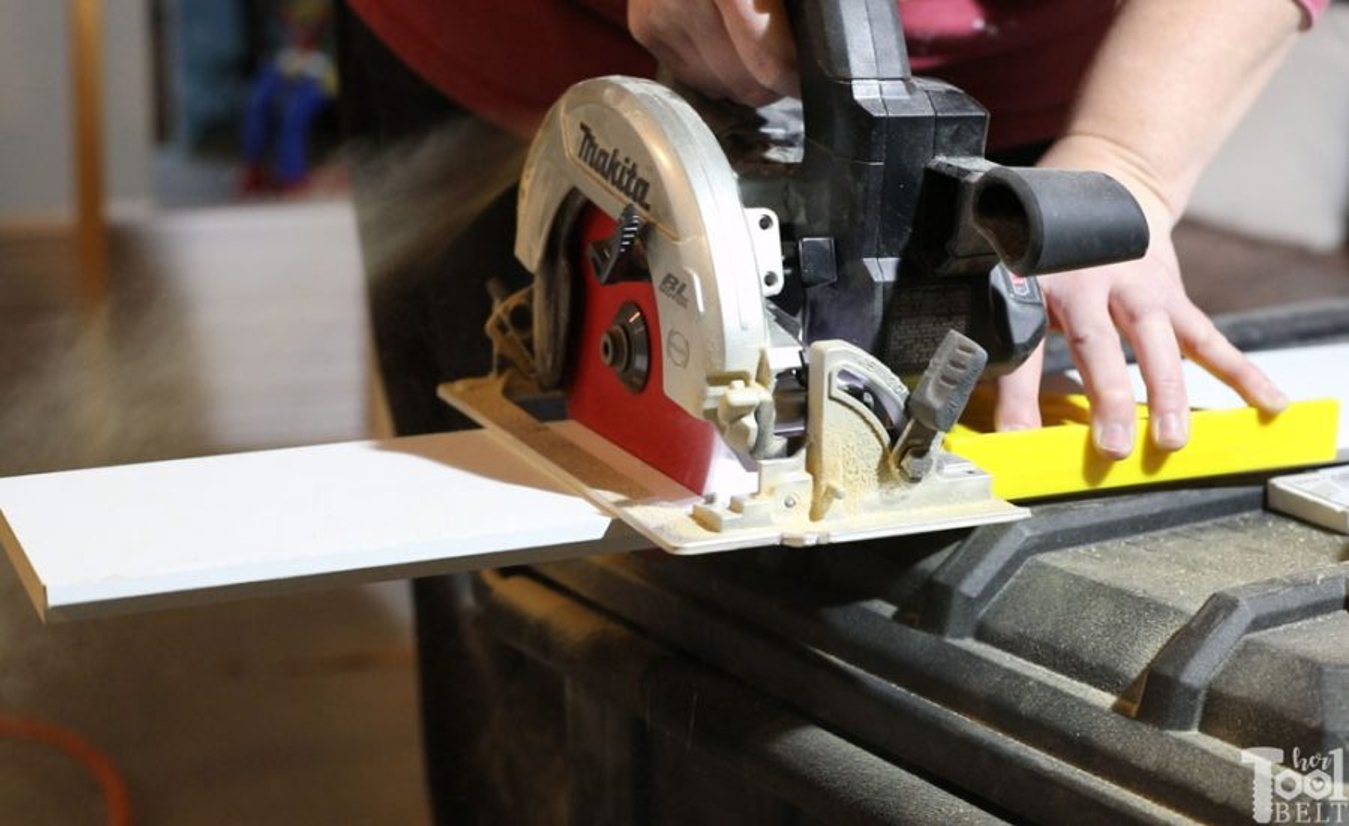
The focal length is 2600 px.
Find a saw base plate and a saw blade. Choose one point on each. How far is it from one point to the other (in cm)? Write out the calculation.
Saw base plate: pixel (678, 502), depth ≈ 99.6 cm
Saw blade: pixel (615, 393), depth ≈ 106.8 cm
Gap across the image ≈ 5.0 cm
Depth gap = 106.8 − 99.6 = 7.2 cm
Distance = √(gap across the image² + depth gap²) = √(5.0² + 7.2²) = 8.8 cm
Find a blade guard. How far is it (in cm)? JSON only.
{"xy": [681, 227], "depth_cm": 97.4}
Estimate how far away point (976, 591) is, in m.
1.003
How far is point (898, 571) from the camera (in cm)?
103.7
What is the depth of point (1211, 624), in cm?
93.6
